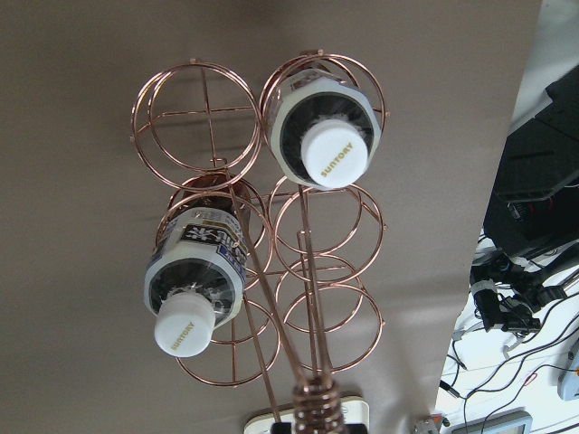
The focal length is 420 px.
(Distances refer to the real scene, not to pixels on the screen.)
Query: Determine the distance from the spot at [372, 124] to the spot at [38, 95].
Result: 302 mm.
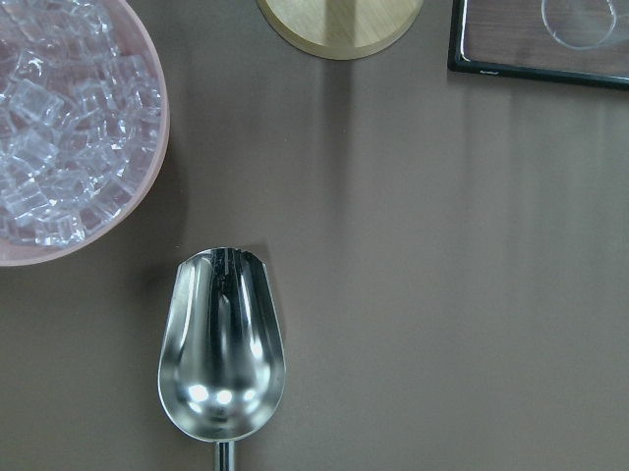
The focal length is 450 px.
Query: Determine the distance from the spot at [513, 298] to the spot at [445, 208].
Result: 100 mm.
